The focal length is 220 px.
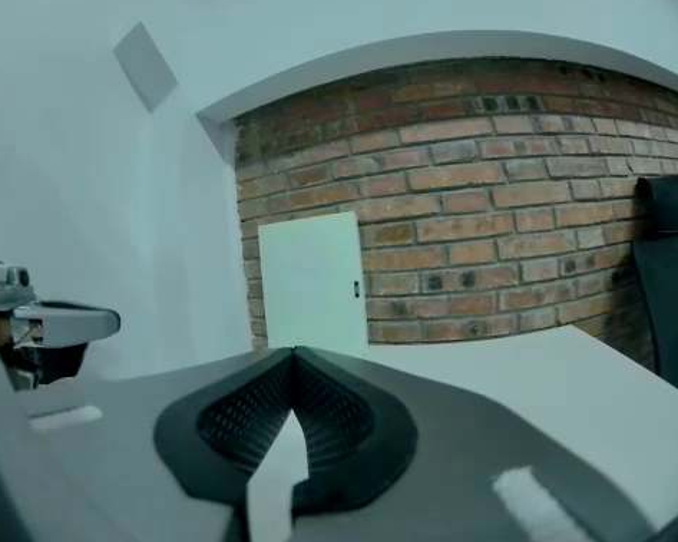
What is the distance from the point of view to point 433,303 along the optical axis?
1.659 ft

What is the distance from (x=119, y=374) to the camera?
32.9cm

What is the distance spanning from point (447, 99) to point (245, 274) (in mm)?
723

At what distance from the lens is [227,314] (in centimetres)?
53.6

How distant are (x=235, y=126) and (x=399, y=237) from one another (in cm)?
59.5

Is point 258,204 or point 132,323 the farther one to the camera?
point 258,204

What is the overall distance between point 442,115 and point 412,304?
459mm

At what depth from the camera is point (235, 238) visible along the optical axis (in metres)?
0.576

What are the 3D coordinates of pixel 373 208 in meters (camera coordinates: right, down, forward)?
(0.084, -0.146, 0.504)

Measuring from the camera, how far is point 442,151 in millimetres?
453

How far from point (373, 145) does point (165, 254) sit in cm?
57.9

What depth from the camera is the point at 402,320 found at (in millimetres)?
526

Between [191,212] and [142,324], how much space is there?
1.036 feet

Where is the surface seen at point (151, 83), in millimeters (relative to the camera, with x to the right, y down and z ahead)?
(-491, -505, 315)

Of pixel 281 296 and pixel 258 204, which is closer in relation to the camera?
pixel 281 296

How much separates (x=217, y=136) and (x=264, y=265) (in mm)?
418

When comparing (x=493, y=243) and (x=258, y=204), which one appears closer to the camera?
(x=493, y=243)

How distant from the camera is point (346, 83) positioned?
0.461 meters

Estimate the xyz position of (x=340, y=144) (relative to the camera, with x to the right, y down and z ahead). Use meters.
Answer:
(0.013, -0.318, 0.495)

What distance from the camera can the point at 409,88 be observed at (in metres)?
0.437

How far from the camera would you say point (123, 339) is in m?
0.353
